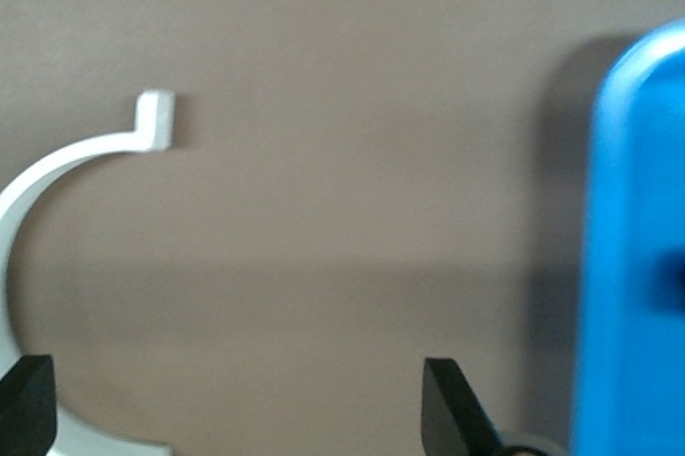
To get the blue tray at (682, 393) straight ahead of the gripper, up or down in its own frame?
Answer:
down
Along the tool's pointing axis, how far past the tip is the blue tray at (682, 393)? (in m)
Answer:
approximately 0.11 meters
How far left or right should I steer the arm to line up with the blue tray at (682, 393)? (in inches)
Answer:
8 inches to the right
